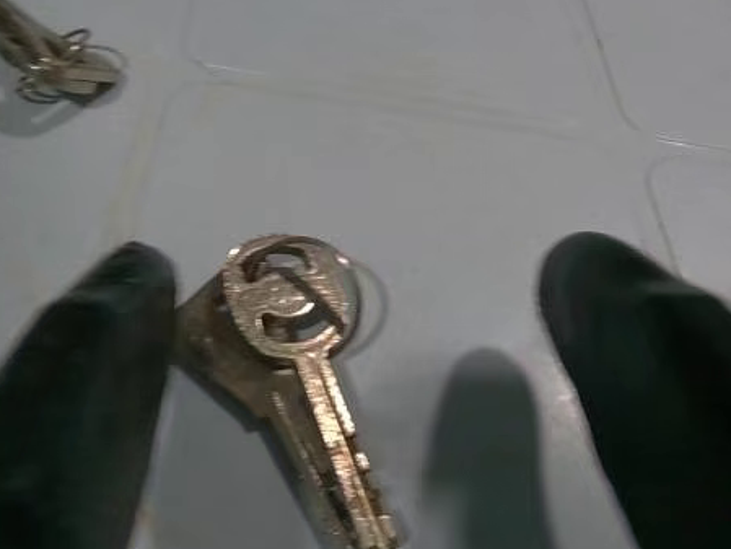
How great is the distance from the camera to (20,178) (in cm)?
13.0

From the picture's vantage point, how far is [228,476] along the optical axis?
0.339 feet

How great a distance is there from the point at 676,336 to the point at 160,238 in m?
0.090

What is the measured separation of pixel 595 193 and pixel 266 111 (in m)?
0.073

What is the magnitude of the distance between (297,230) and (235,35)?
0.062m

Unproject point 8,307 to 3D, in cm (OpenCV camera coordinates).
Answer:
(-6.4, 0.6, 11.5)

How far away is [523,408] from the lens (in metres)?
0.114

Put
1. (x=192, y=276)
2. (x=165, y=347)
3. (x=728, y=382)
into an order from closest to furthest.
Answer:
(x=728, y=382)
(x=165, y=347)
(x=192, y=276)

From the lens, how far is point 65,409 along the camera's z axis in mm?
64

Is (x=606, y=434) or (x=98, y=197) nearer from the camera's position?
(x=606, y=434)

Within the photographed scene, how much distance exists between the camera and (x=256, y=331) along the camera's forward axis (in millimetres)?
107

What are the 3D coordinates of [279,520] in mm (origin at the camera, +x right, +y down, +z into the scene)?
(-13, 36, 101)

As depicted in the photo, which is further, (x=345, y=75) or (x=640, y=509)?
(x=345, y=75)

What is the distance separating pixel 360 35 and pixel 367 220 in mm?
59

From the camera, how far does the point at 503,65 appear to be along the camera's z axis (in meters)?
0.162

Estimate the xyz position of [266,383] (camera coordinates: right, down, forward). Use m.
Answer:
(-0.016, 0.017, 0.106)

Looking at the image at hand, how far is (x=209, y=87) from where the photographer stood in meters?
0.147

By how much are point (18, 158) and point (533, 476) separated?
115 mm

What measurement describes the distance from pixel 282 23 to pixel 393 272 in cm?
7.8

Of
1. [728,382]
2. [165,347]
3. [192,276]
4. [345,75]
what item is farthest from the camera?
[345,75]

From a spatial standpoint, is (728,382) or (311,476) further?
(311,476)

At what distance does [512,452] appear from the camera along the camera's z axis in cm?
11.0

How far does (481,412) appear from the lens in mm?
112
